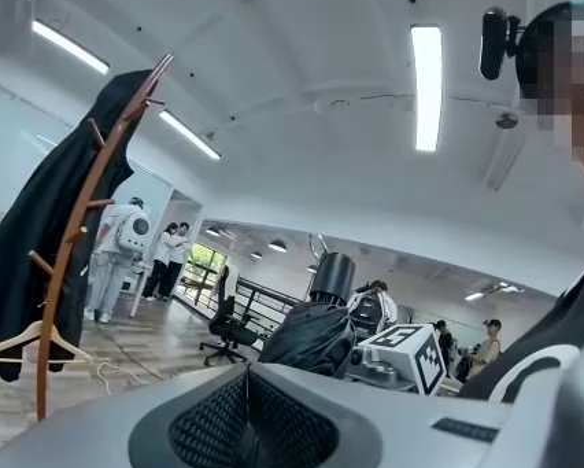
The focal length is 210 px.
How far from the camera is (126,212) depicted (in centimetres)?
179.5

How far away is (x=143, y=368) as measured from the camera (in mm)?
1280

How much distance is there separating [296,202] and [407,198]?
6.173 feet

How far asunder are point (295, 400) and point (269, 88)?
3.68m

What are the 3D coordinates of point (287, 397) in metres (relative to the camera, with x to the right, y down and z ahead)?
(0.001, 0.062, 0.066)

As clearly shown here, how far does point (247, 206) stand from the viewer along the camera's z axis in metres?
4.43

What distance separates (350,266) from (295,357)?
0.12 meters

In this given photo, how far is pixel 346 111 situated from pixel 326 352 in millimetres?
3399

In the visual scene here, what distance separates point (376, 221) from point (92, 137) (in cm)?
347.6

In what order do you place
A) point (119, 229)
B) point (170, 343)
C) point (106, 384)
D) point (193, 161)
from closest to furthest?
1. point (106, 384)
2. point (119, 229)
3. point (170, 343)
4. point (193, 161)

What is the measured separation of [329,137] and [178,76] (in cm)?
268.6

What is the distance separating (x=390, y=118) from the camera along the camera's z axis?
2.75 metres

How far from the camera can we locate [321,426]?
0.05 m

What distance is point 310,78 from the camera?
2.65 metres

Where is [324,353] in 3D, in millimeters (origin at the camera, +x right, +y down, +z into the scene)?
(28, 91, 147)

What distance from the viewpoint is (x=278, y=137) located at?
12.165ft

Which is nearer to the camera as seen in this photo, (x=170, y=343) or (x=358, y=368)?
(x=358, y=368)

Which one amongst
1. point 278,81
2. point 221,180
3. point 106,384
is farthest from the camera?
point 221,180

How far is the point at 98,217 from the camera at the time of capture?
18.70 inches

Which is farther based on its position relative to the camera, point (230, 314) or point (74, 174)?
point (230, 314)

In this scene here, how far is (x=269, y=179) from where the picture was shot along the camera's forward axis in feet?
14.23

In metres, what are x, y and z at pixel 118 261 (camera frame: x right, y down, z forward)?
(-1.873, 0.253, 1.743)

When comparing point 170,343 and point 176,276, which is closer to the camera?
point 170,343
